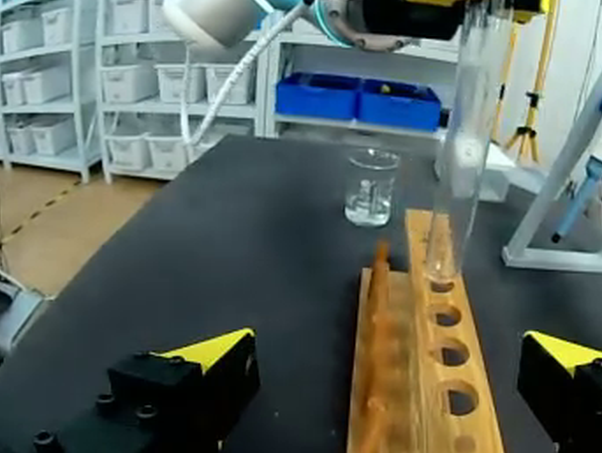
The rack at pixel x=418, y=376 and the tube at pixel x=469, y=129 sit about 121 mm from each other.
The distance separating pixel x=483, y=319 and pixel x=405, y=334 is roughly 91 mm.
Measured from the camera, the farther of the rack at pixel x=418, y=376 and the tube at pixel x=469, y=129 is the rack.
As far as I can tell, pixel x=120, y=143 is 2168 mm from the camera.
The actual distance between pixel x=581, y=261 and pixel x=497, y=450 is close to 360 mm.
